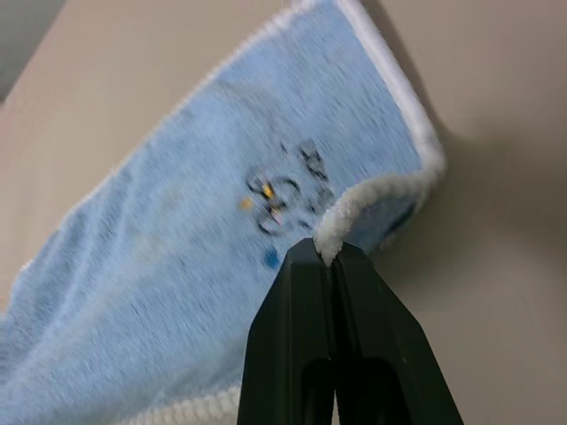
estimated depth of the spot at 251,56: 177 mm
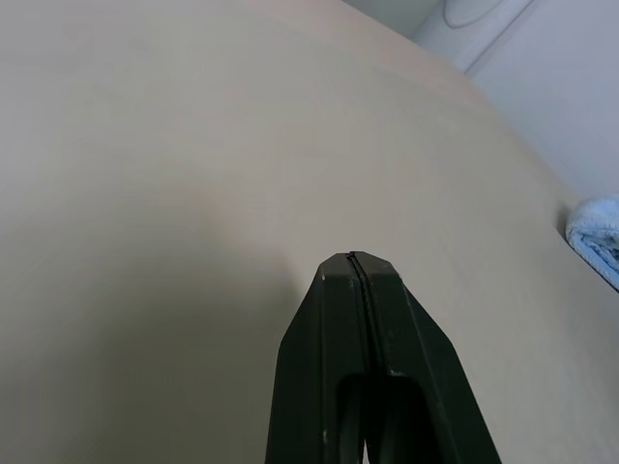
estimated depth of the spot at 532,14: 824 mm
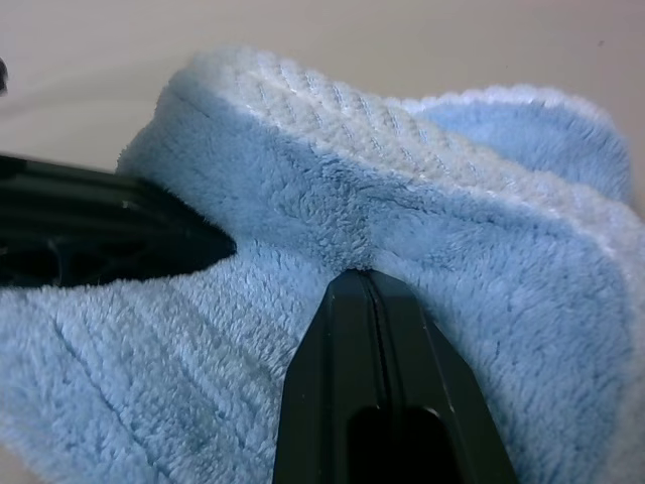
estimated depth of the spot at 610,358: 64 mm
